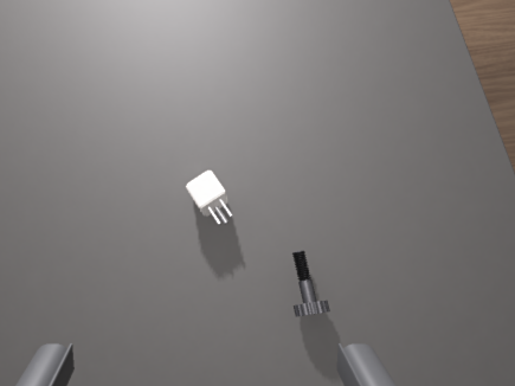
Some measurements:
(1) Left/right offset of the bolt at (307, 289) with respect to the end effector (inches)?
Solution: Estimate: 3.5 inches right.
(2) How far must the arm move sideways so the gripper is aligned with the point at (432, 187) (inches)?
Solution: It comes to 8.4 inches right.
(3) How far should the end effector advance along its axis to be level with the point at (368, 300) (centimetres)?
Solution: About 21.4 centimetres, forward only.
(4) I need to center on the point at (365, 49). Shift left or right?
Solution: Confirmed: right.
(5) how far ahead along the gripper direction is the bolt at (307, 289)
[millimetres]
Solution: 208 millimetres.
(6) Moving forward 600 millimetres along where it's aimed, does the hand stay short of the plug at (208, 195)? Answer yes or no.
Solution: no
